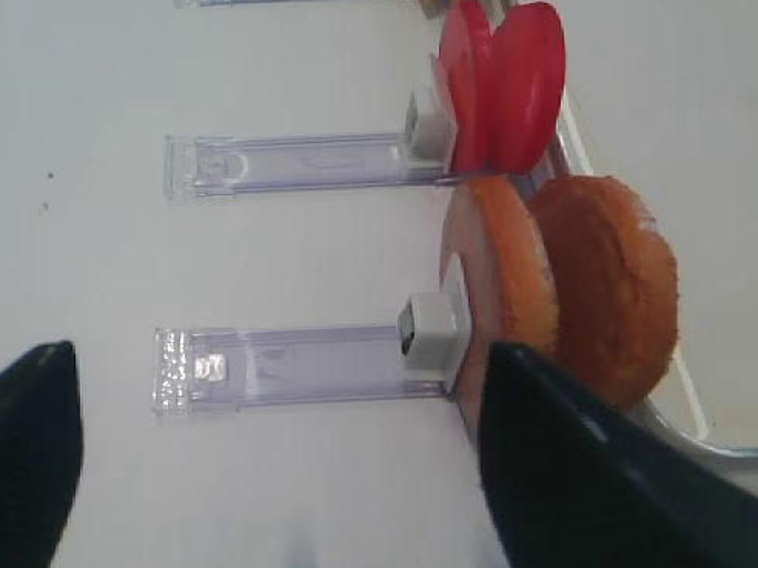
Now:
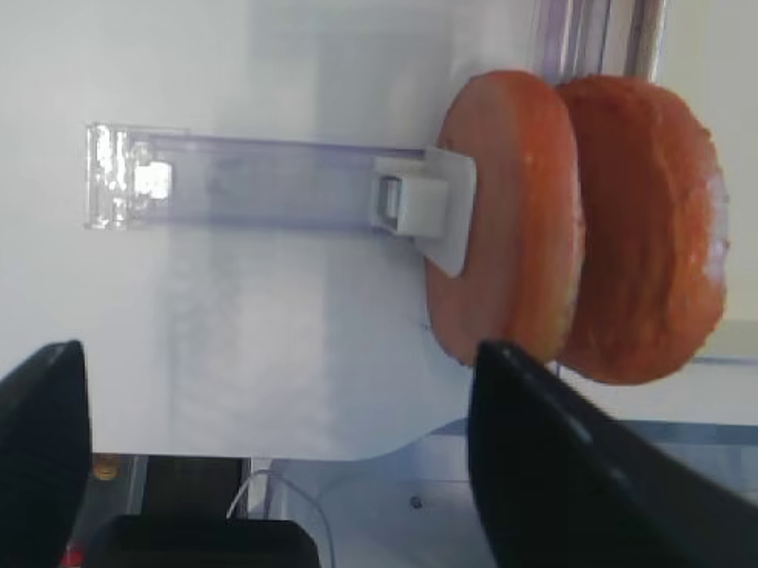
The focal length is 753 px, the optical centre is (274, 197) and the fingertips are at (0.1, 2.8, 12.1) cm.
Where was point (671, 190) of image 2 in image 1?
[614, 224]
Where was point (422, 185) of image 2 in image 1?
[428, 299]
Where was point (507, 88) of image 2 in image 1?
[472, 192]
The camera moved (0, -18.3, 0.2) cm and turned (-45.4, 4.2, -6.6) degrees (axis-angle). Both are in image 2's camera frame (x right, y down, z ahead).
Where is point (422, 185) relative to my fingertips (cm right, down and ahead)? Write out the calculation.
Same point in image 1: (428, 299)
Lens distortion: small
With the camera's turn undone = (428, 299) rotated by (45.4, -4.2, 6.6) degrees = (424, -359)
Shift in y = -359 - 185 = -544 px
Pixels from centre = -359 - 197 = -556 px
Depth = (focal length × move down - pixels from centre × move ahead) / shift = (753 × (-18.3) - (-556) × 0.2) / (-544) = (-13779.9 - (-111.2)) / (-544) = -13668.7 / (-544) = 25.1 cm
Right of the camera = (x - centre x) × depth / focal length = (422 - 274) × 25.1 / 753 = 4.9 cm
Down from the camera = (y - centre y) × depth / focal length = (185 - 197) × 25.1 / 753 = -0.4 cm
From the fingertips = (right, down, depth) - fingertips = (4.9, -0.4, 25.1) - (0.1, 2.8, 12.1) = (4.8, -3.2, 13.0) cm
Would the fingertips close on that exact spot? no
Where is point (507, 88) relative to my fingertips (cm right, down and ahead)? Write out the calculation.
Same point in image 1: (472, 192)
Lens distortion: small
With the camera's turn undone = (472, 192) rotated by (45.4, -4.2, 6.6) degrees = (523, -529)
Shift in y = -529 - 88 = -617 px
Pixels from centre = -529 - 197 = -726 px
Depth = (focal length × move down - pixels from centre × move ahead) / shift = (753 × (-18.3) - (-726) × 0.2) / (-617) = (-13779.9 - (-145.2)) / (-617) = -13634.7 / (-617) = 22.1 cm
Right of the camera = (x - centre x) × depth / focal length = (507 - 274) × 22.1 / 753 = 6.8 cm
Down from the camera = (y - centre y) × depth / focal length = (88 - 197) × 22.1 / 753 = -3.2 cm
From the fingertips = (right, down, depth) - fingertips = (6.8, -3.2, 22.1) - (0.1, 2.8, 12.1) = (6.7, -6.0, 10.0) cm
Would the fingertips close on that exact spot? no
